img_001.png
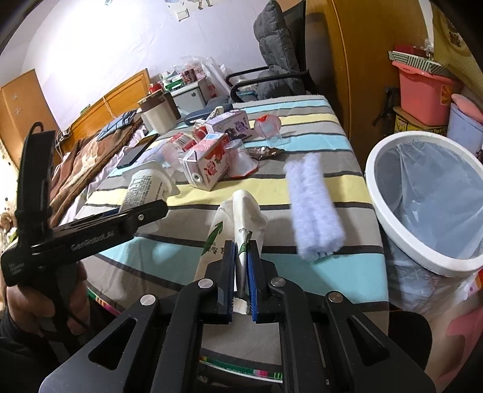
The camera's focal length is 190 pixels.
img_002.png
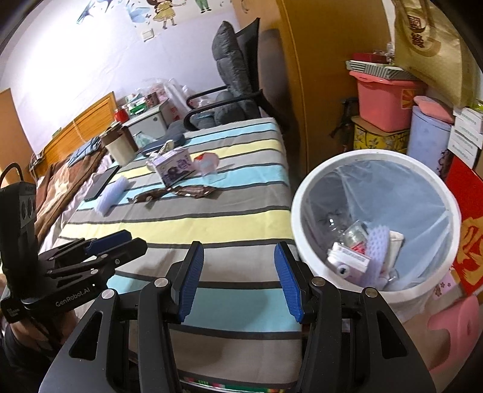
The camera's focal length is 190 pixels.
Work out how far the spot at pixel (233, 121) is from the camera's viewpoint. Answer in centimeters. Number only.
61.8
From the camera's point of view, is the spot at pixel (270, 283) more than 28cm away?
no
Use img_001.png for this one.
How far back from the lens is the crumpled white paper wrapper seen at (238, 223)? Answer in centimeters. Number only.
12.1
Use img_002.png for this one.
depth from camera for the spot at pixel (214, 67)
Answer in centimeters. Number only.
106.9
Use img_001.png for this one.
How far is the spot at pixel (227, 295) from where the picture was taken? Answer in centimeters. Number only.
7.1
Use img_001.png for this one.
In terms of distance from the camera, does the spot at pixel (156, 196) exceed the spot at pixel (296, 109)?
no
